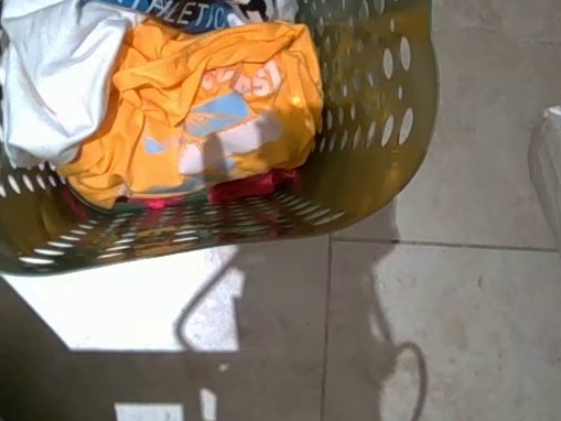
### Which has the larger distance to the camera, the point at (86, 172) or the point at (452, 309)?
The point at (452, 309).

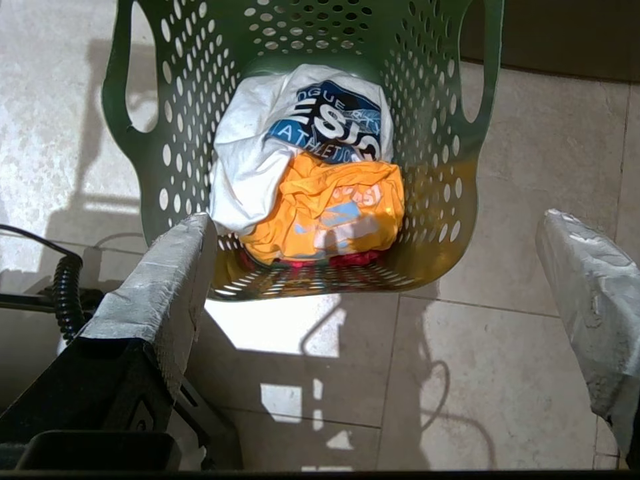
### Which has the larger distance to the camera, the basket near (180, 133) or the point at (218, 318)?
The point at (218, 318).

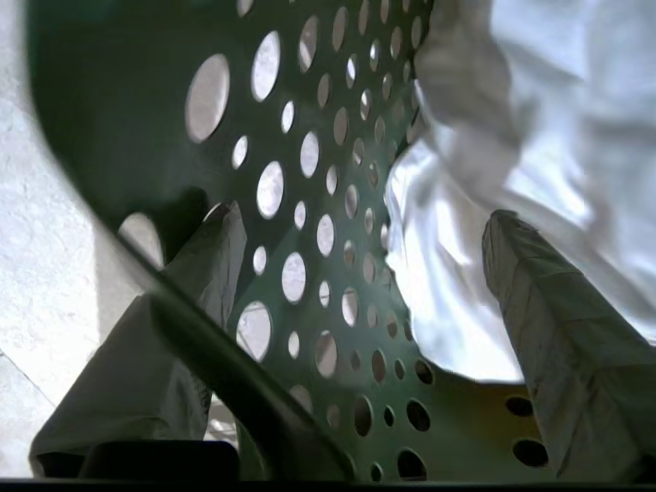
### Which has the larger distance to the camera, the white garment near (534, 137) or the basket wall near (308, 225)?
The white garment.

